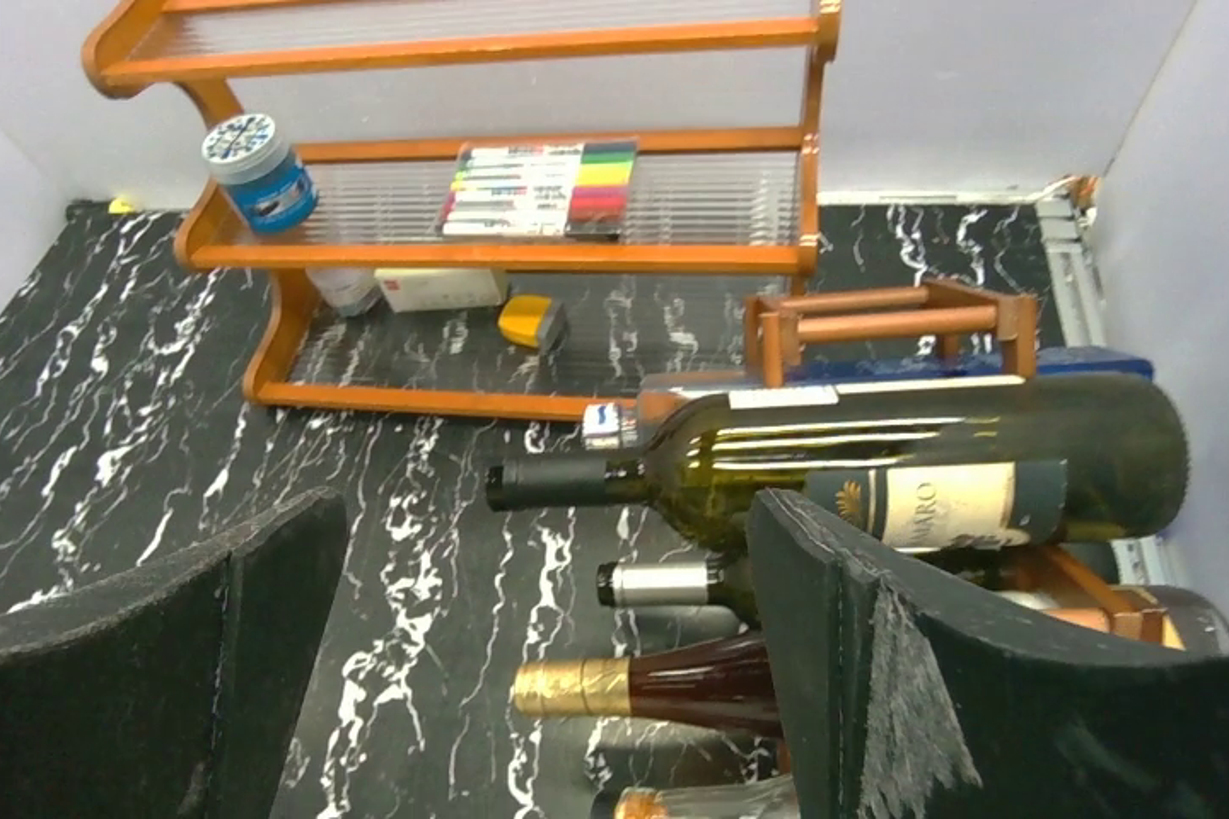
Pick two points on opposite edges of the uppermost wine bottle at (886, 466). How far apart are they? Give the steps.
Actual size ≈ 29.2 cm
Edge pixels: (486, 487), (1187, 451)
Size in pixels = sqrt((1187 - 486)^2 + (487 - 451)^2) = 702 px
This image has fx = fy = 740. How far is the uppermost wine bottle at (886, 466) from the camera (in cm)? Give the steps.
Depth = focal length * actual size / size in pixels = 740 * 29.2 / 702 = 30.8 cm
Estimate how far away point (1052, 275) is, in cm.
64.9
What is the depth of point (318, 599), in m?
0.14
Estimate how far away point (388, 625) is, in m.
0.56
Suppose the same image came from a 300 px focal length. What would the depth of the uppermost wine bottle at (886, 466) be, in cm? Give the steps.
Depth = focal length * actual size / size in pixels = 300 * 29.2 / 702 = 12.5 cm
